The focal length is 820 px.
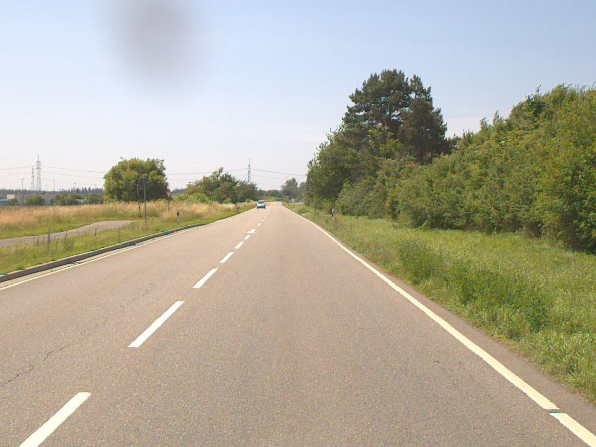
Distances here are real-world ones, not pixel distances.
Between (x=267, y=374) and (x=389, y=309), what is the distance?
4525 mm

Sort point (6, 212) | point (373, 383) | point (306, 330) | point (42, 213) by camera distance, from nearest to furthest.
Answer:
1. point (373, 383)
2. point (306, 330)
3. point (6, 212)
4. point (42, 213)

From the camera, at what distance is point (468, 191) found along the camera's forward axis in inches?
1192

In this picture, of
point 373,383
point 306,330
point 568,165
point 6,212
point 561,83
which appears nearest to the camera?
point 373,383

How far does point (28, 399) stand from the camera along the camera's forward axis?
650 cm

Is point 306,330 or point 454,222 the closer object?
point 306,330

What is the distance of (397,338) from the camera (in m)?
9.04

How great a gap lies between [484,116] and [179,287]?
22983mm

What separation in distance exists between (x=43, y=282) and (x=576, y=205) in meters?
12.0

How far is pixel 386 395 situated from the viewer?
6.43m

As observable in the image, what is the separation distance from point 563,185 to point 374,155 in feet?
188

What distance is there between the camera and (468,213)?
30.9m

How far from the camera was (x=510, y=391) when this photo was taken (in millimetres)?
6763

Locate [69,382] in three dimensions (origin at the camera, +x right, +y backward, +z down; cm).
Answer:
(-197, -711, 131)

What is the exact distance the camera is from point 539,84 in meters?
32.5

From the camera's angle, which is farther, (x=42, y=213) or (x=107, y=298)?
(x=42, y=213)

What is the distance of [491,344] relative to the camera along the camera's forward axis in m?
8.64

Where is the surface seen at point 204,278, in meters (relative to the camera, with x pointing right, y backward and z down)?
(-1.86, -16.26, 1.03)

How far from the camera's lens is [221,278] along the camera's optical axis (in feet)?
53.2

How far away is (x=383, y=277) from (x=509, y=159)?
13.2 m

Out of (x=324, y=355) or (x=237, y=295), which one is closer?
(x=324, y=355)

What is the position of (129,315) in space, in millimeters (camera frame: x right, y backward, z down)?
(-2279, -11157, 1188)

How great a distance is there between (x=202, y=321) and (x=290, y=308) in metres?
1.63
